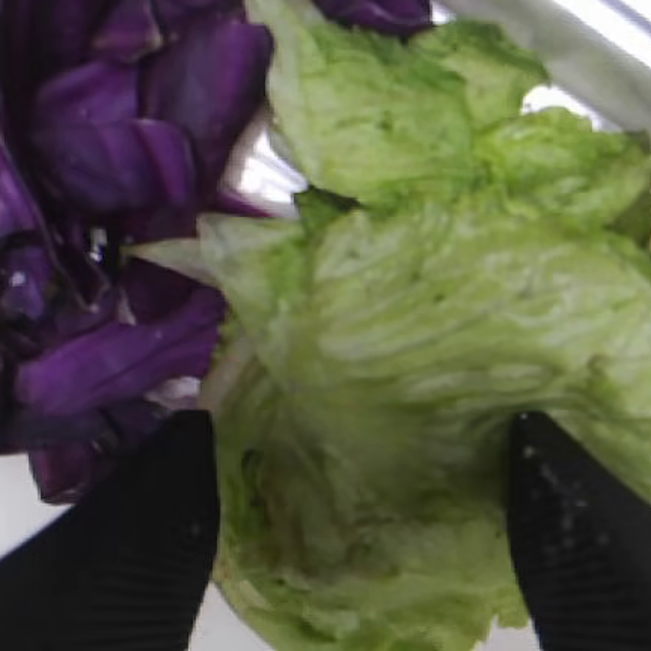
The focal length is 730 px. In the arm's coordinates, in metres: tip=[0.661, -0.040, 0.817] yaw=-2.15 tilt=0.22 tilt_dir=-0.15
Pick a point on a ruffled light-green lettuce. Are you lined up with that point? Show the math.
Ruffled light-green lettuce: pixel (479, 366)
Spot straight below the gripper: (363, 470)
Error right in the image ≈ 0.018 m
Error up in the image ≈ 0.019 m
Image right, in the arm's axes = (cos(yaw), sin(yaw)) = (cos(-2.15), sin(-2.15)) = (-0.547, -0.837)
Image up, in the arm's axes = (-sin(yaw), cos(yaw)) = (0.837, -0.547)
Move = error right × image right + error up × image up = 0.018 × (-0.547, -0.837) + 0.019 × (0.837, -0.547) = (0.006, -0.025) m
Target = tip + move = (0.661, -0.040) + (0.006, -0.025) = (0.667, -0.065) m
Distance to move = √(0.006² + (-0.025)²) = 0.026 m
Lined up (within 0.02 m)? 0.026 ≥ 0.02, so no
